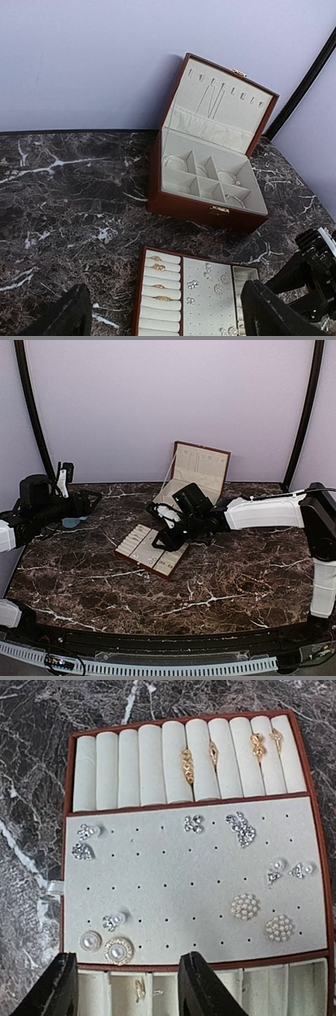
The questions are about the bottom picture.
Project the fingertip-to-rolls @ (x=117, y=768) vector onto the approach axis: how long is it?
=> 127 mm
How far does the rolls @ (x=117, y=768) sit to either side of the jaws?
=> 7 mm to the left
pointing line of jaws within 30 mm of the mixed jewelry @ (x=243, y=908)
Yes or no?
=> no
